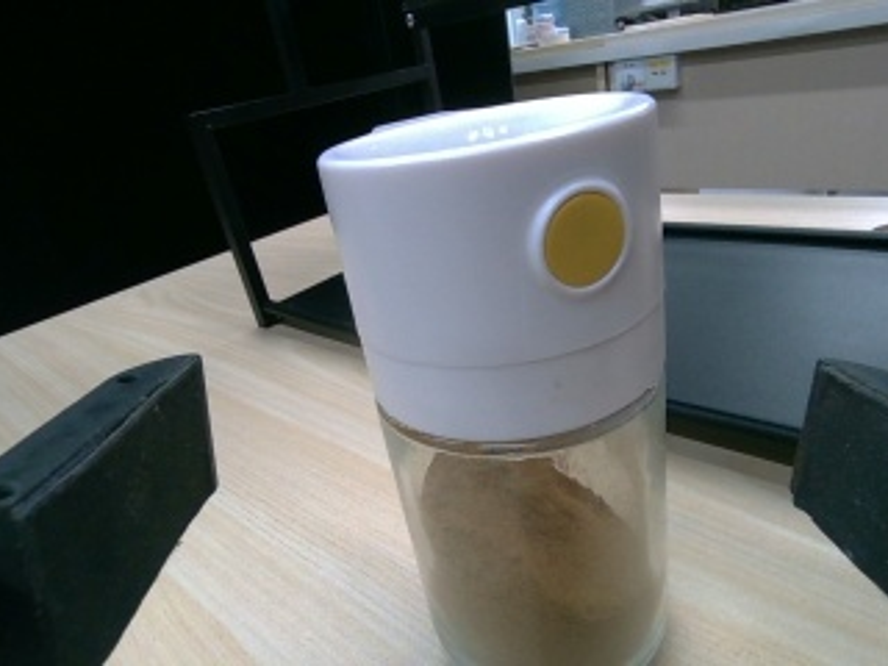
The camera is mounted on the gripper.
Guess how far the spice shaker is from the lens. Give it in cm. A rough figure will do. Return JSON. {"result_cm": 9}
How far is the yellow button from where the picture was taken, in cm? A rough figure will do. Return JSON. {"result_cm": 10}
